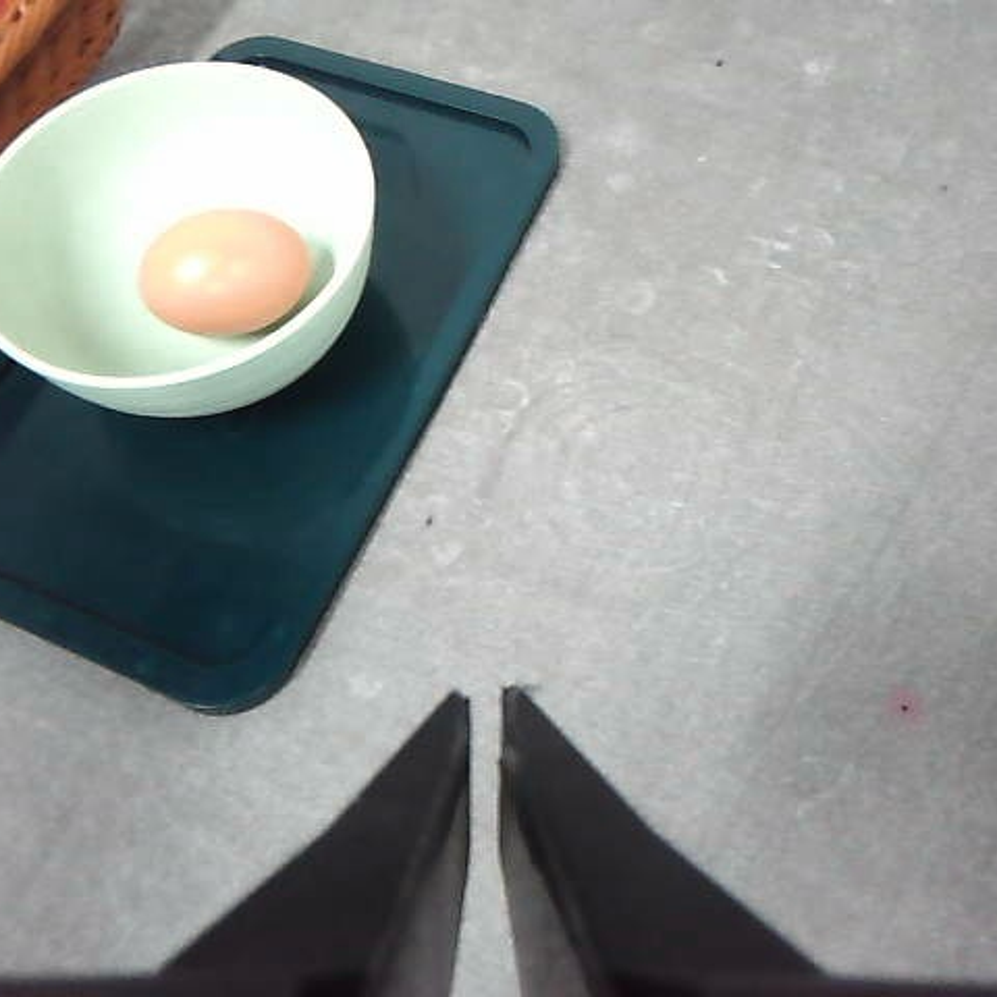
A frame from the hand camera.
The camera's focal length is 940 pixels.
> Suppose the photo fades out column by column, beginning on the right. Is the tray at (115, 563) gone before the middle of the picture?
No.
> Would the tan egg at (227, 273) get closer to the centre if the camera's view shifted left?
Yes.
